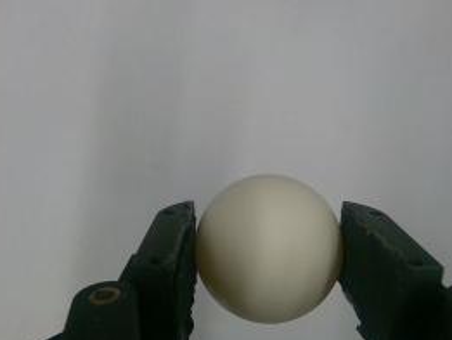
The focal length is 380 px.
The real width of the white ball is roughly 3.3 centimeters.
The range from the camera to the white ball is 8.0 centimeters.
